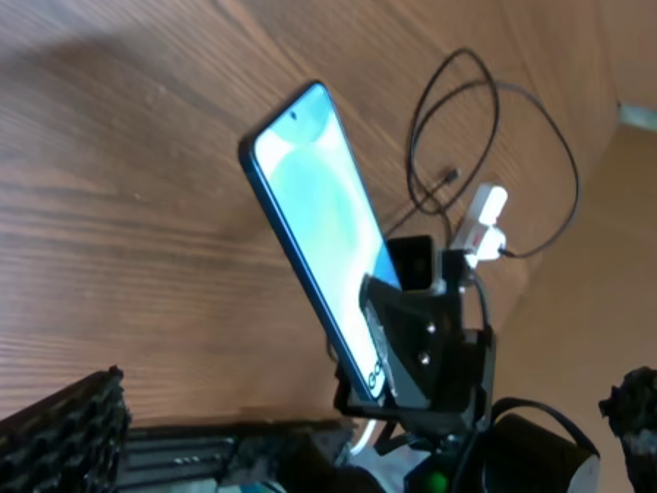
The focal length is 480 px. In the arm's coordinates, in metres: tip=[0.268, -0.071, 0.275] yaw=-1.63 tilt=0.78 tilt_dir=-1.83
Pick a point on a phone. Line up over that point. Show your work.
Phone: at (294, 155)
Going straight down, the gripper lands at: (2, 81)
Offset right in the image ≈ 0.072 m
Offset up in the image ≈ -0.009 m
Image right, in the arm's axes = (cos(yaw), sin(yaw)) = (cos(-1.63), sin(-1.63)) = (-0.059, -0.998)
Image up, in the arm's axes = (-sin(yaw), cos(yaw)) = (0.998, -0.059)
Move = offset right × image right + offset up × image up = 0.072 × (-0.059, -0.998) + (-0.009) × (0.998, -0.059) = (-0.013, -0.071) m
New position = tip + move = (0.268, -0.071) + (-0.013, -0.071) = (0.255, -0.142) m
Length of the move = √((-0.013)² + (-0.071)²) = 0.072 m
Lined up to begin with (within 0.02 m)? 0.072 ≥ 0.02, so no
